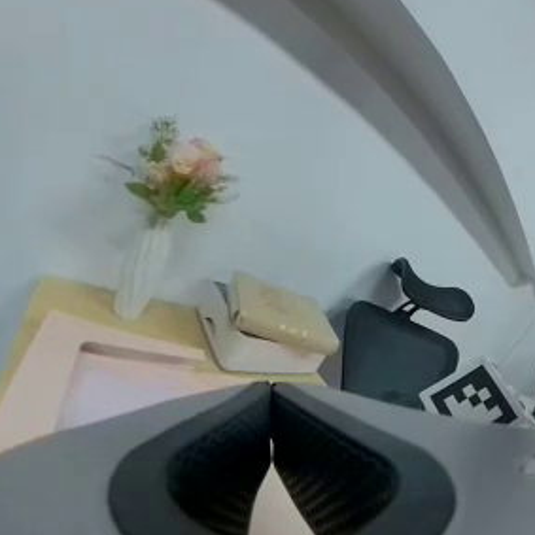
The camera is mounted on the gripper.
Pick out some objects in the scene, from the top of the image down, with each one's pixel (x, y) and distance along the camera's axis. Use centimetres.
- pink flower bouquet: [174, 174], 39.5 cm
- white flower vase: [144, 263], 46.7 cm
- white box: [231, 348], 50.6 cm
- black office chair: [386, 356], 87.7 cm

